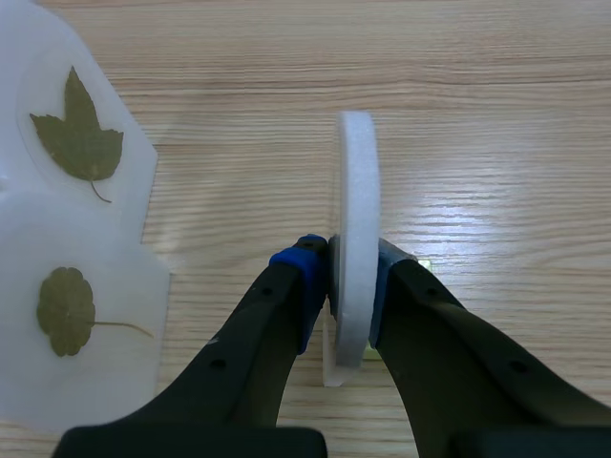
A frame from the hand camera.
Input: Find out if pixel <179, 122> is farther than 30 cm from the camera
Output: No
